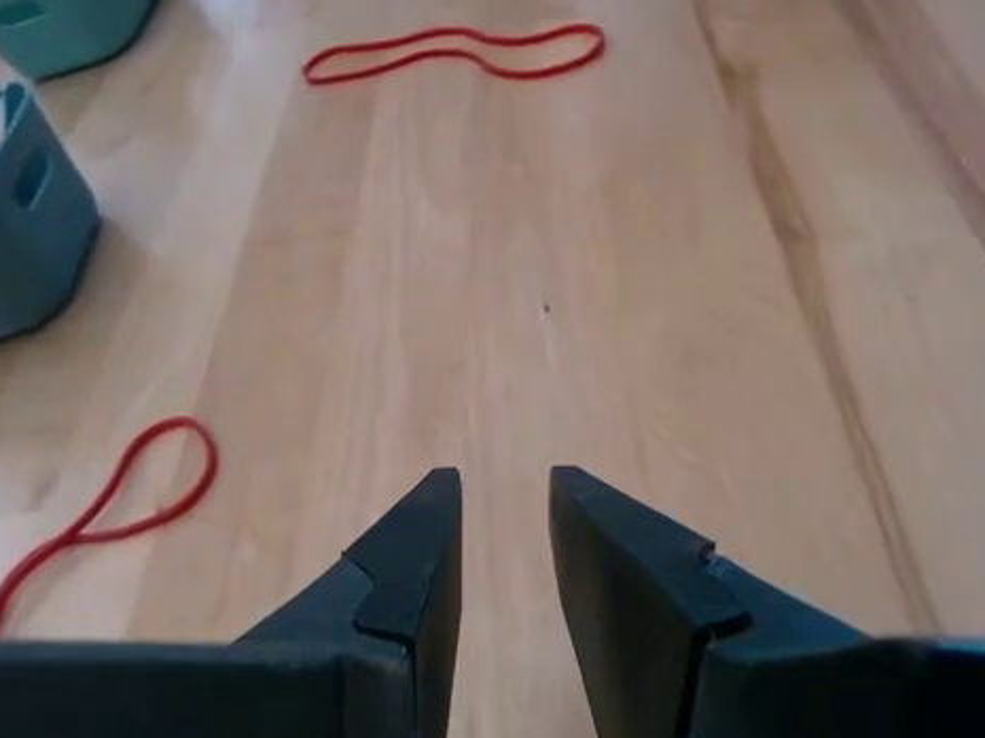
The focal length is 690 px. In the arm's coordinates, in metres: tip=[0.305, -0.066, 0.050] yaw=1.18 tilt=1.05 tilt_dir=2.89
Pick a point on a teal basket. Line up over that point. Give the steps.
Teal basket: pixel (56, 34)
Spot straight below the gripper: (548, 636)
Gap right in the picture ~ -0.254 m
Gap up in the picture ~ 0.370 m
Picture right, in the arm's axes = (cos(yaw), sin(yaw)) = (cos(1.18), sin(1.18)) = (0.381, 0.925)
Picture up, in the arm's axes = (-sin(yaw), cos(yaw)) = (-0.925, 0.381)
Move = gap right * picture right + gap up * picture up = -0.254 * (0.381, 0.925) + 0.370 * (-0.925, 0.381) = (-0.439, -0.094) m
Goal = tip + move = (0.305, -0.066) + (-0.439, -0.094) = (-0.134, -0.160) m
Length of the move = sqrt((-0.439)**2 + (-0.094)**2) = 0.449 m
Lined up before the move (within 0.02 m)? 0.449 >= 0.02, so no
